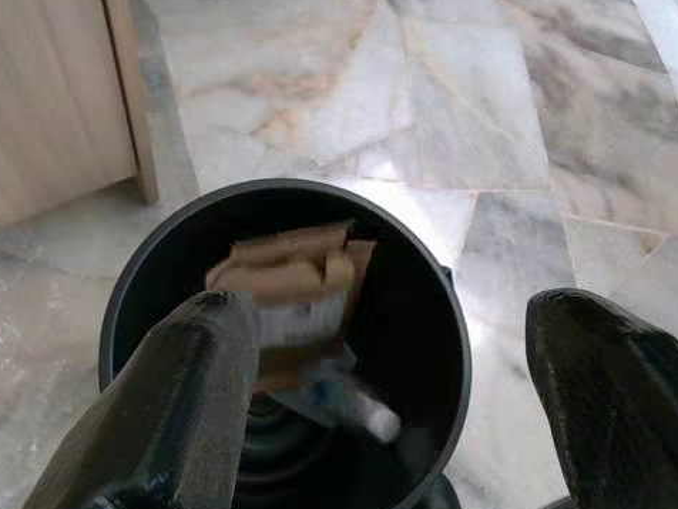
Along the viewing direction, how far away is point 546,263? 0.869 m.
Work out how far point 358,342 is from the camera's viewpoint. 0.634 m.
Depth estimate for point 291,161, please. 0.824 m.
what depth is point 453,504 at 0.678 m.
